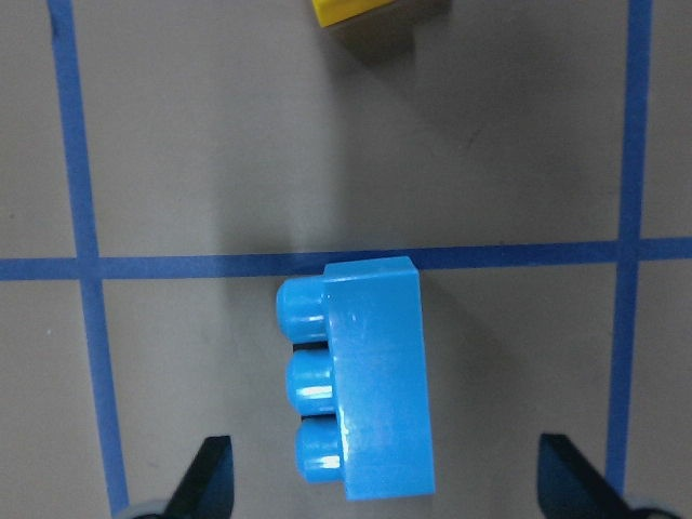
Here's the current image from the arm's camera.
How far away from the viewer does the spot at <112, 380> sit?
About 227 mm.
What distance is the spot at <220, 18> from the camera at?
About 201 mm.
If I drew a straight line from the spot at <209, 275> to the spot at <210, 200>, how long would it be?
About 33 mm.
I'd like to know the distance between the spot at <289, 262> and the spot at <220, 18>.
About 102 mm.
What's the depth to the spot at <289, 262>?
About 218 mm.
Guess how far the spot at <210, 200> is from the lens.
About 213 mm.
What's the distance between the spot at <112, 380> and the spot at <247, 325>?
About 67 mm.
